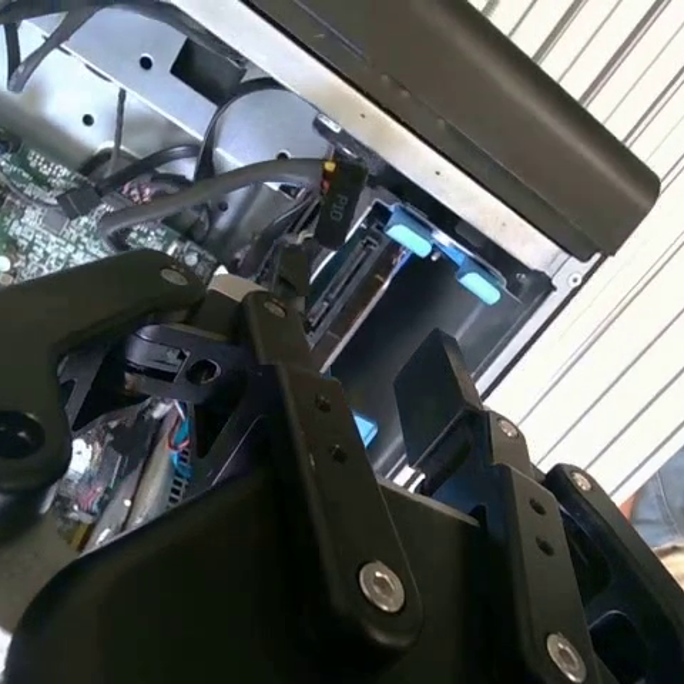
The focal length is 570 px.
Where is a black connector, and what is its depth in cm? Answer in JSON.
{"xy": [335, 200], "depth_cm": 14.7}
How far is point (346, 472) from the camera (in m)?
0.078
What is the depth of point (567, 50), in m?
0.317
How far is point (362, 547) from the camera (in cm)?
6.8
